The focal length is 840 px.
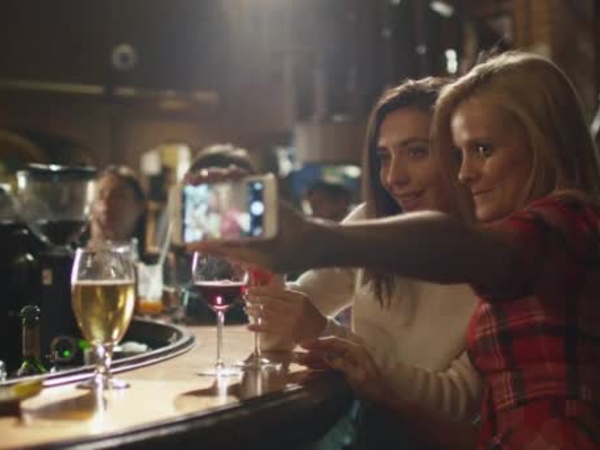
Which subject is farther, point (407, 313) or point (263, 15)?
point (263, 15)

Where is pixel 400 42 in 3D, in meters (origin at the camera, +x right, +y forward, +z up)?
(0.79, 6.60, 1.43)

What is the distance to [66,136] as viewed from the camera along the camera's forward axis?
11.0m

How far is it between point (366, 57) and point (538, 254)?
22.6 ft

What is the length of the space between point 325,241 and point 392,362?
2.32ft

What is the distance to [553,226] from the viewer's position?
44.9 inches

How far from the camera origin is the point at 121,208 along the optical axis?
4.45 meters

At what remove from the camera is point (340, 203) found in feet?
18.7

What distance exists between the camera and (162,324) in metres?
2.54

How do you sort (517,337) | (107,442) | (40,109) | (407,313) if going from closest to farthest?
(107,442) < (517,337) < (407,313) < (40,109)

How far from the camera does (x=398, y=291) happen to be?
1968 millimetres

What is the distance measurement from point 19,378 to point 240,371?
0.40 m

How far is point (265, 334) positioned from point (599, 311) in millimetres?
781

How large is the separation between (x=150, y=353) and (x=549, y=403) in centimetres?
86

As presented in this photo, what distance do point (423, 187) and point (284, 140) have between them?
11084 millimetres

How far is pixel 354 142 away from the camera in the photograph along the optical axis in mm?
7399

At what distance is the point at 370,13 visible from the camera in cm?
778

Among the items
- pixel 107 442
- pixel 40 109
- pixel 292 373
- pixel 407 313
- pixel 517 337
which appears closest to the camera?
pixel 107 442

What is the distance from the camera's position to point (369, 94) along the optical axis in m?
7.49

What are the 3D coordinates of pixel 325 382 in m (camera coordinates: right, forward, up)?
(0.05, 1.48, -0.28)

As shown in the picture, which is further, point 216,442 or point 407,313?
point 407,313

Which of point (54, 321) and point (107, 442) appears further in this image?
point (54, 321)

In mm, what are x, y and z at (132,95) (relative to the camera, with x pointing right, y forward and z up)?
(-2318, 11530, 1790)
